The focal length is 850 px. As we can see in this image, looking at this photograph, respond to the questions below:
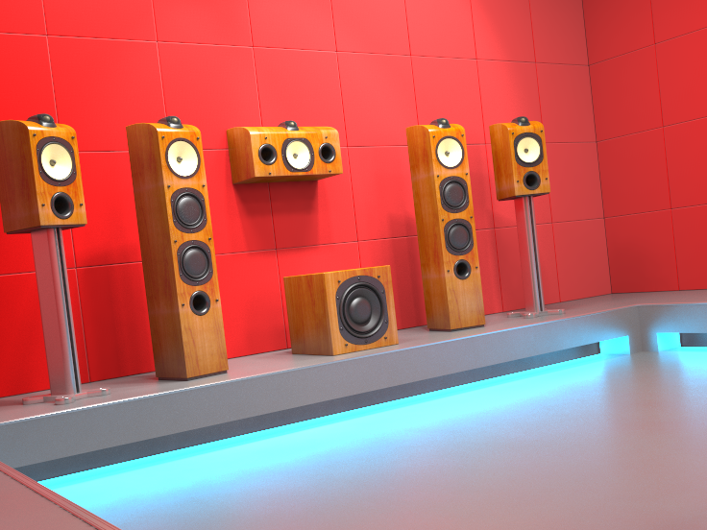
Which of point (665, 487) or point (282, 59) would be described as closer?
point (665, 487)

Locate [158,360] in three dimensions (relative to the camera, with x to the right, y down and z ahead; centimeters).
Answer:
(-79, 39, 343)

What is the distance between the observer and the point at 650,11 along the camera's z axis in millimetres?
5262

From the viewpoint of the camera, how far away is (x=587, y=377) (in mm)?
3887

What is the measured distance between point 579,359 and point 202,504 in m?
2.68

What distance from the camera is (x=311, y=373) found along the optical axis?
3366 mm

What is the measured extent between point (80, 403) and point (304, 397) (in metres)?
0.86

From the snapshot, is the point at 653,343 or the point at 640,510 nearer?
the point at 640,510

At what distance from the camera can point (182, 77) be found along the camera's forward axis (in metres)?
3.99

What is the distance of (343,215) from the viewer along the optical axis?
4.47 m

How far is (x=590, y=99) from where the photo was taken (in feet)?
18.5

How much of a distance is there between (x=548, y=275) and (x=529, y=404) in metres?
2.07

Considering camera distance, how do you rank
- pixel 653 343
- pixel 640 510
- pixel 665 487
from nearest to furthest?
pixel 640 510
pixel 665 487
pixel 653 343

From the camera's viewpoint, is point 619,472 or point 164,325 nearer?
point 619,472

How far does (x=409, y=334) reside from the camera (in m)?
4.28

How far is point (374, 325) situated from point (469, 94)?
187cm

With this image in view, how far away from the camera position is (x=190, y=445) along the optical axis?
10.7 feet

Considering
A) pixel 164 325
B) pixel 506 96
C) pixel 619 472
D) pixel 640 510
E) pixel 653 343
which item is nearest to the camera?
pixel 640 510

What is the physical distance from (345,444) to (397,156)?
2.11 m

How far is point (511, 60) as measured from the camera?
525 cm

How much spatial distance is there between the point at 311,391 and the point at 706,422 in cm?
144

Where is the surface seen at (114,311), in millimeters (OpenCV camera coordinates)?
(-1054, 206, 3729)

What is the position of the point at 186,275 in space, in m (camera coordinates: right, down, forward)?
(-0.66, 0.04, 3.34)
